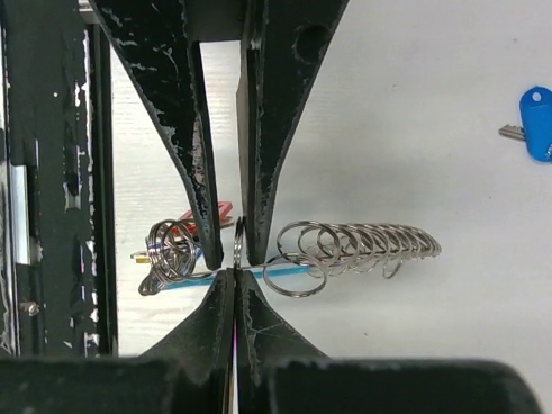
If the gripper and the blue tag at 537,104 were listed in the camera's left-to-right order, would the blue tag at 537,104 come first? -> no
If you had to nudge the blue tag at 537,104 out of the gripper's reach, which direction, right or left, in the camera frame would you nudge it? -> right
